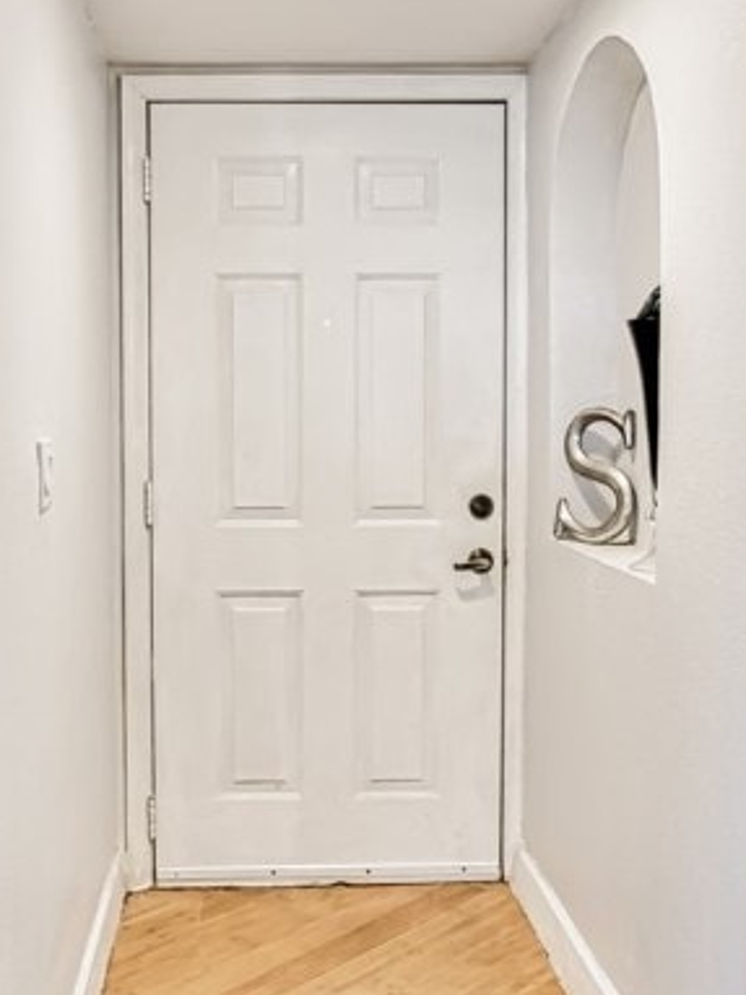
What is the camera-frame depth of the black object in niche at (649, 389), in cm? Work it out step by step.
Edge pixels: (656, 286), (655, 493)
True size across the line of sight: about 39.8 cm
Size in the image = sqrt((656 - 655)^2 + (493 - 286)^2) = 207 px
Focal length: about 1170 px
Distance from the camera = focal length * true size / size in the image = 1170 * 39.8 / 207 = 225.0 cm
